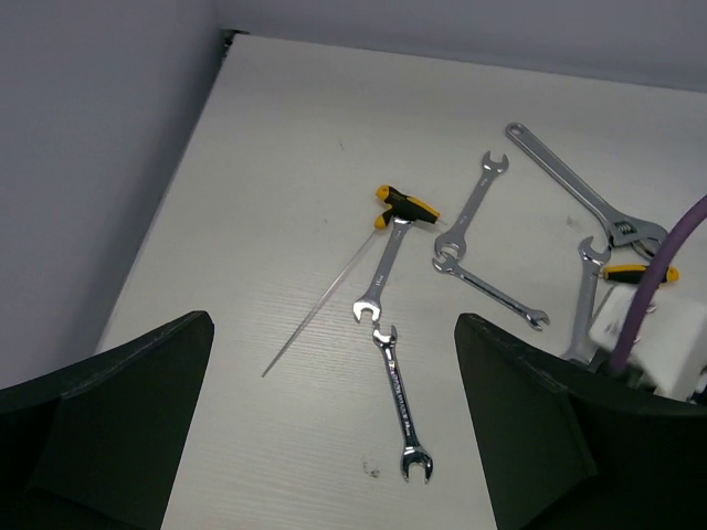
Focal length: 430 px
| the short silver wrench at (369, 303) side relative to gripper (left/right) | right |
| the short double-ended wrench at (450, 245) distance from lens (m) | 0.480 |
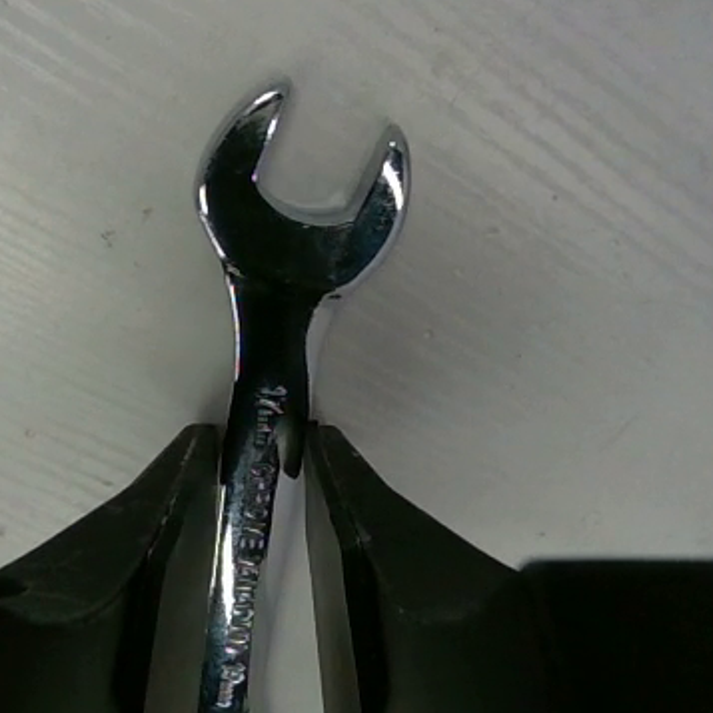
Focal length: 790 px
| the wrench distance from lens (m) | 0.132 |
